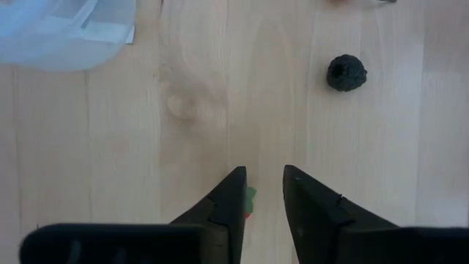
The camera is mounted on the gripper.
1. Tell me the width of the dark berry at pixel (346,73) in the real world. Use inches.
1.0 in.
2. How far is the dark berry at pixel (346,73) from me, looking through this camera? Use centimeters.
15.6 cm.
